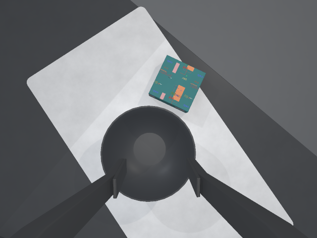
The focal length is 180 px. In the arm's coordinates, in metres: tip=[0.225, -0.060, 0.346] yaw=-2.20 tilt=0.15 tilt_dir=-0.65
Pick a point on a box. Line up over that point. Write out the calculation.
Box: at (176, 84)
Going straight down, the gripper lands at: (156, 140)
Offset right in the image ≈ 0.051 m
Offset up in the image ≈ 0.130 m
Image right, in the arm's axes = (cos(yaw), sin(yaw)) = (cos(-2.20), sin(-2.20)) = (-0.589, -0.808)
Image up, in the arm's axes = (-sin(yaw), cos(yaw)) = (0.808, -0.589)
Move = offset right × image right + offset up × image up = 0.051 × (-0.589, -0.808) + 0.130 × (0.808, -0.589) = (0.075, -0.118) m
Goal = tip + move = (0.225, -0.060) + (0.075, -0.118) = (0.300, -0.178) m
Length of the move = √(0.075² + (-0.118)²) = 0.140 m
Already lined up (within 0.02 m)? 0.140 ≥ 0.02, so no
